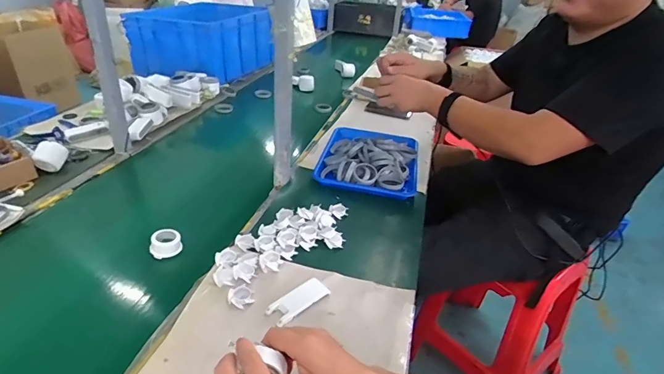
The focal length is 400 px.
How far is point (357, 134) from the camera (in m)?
1.014
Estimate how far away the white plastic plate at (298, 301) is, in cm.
63.4
